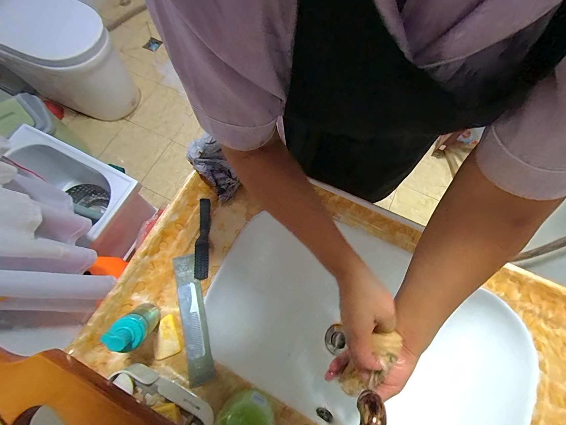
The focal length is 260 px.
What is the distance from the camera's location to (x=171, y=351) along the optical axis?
0.438m

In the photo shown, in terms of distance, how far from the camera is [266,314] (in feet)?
1.780

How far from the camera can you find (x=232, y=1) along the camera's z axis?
160mm

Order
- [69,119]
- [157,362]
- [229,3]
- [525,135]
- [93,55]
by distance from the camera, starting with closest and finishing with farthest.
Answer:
[229,3] → [525,135] → [157,362] → [93,55] → [69,119]

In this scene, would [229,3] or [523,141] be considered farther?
[523,141]

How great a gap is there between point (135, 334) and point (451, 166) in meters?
1.541

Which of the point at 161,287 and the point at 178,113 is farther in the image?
the point at 178,113

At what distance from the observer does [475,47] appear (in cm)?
16.6

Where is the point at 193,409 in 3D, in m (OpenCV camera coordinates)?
(-0.106, 0.234, 0.305)

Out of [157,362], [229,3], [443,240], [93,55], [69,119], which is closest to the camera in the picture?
[229,3]

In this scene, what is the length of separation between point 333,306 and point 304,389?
0.580ft

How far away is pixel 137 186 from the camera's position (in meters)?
0.914

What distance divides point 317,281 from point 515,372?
1.329 feet

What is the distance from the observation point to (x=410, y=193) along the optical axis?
141.2 cm

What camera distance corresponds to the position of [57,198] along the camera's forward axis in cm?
68.7

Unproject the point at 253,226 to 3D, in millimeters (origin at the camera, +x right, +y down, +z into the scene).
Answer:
(-61, 29, 525)

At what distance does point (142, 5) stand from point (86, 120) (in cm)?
108.2

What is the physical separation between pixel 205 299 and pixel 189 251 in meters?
0.095

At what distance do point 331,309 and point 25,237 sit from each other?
63.7cm

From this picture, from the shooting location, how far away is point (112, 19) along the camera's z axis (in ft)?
5.556

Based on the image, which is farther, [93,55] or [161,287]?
[93,55]

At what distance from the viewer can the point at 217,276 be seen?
485mm

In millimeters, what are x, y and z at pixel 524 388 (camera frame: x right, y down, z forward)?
(441, 321, 468)
